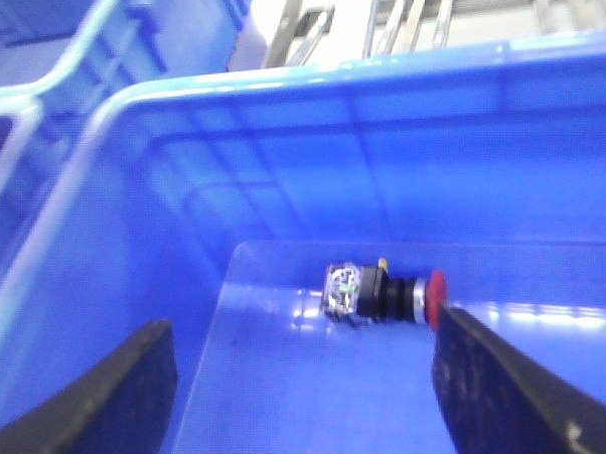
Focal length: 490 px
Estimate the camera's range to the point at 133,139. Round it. 0.29 metres
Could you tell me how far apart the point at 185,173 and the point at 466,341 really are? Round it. 0.26 metres
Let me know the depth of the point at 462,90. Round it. 0.23 metres
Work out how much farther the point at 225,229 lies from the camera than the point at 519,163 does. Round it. 0.12 metres
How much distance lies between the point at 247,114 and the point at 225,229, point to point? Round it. 0.13 metres
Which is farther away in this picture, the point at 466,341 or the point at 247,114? the point at 247,114
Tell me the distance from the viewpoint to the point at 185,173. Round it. 0.33 metres
